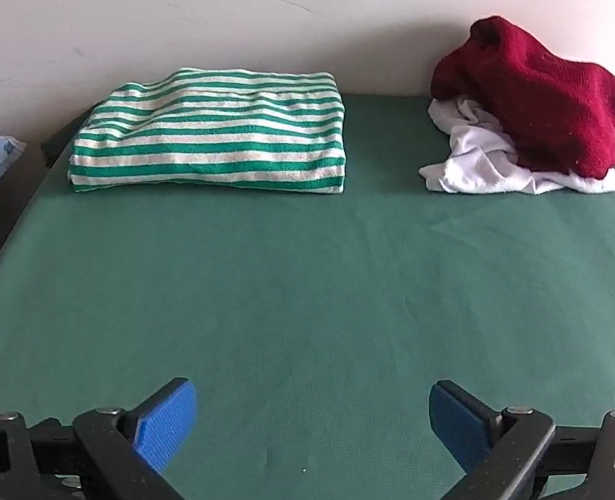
depth of the spot at pixel (183, 476) - 23.9 cm
distance from camera to the spot at pixel (378, 65) - 59.3 cm
depth excess of the spot at pixel (471, 77) over the spot at pixel (76, 408) - 23.5 cm
distance camera to the spot at pixel (258, 163) - 42.6 cm
the spot at pixel (256, 495) depth (from camera) - 23.4 cm
